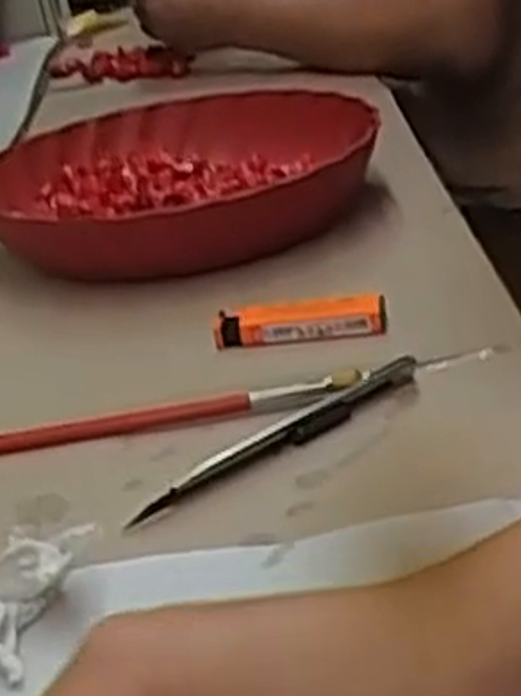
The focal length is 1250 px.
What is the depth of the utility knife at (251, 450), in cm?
49.1
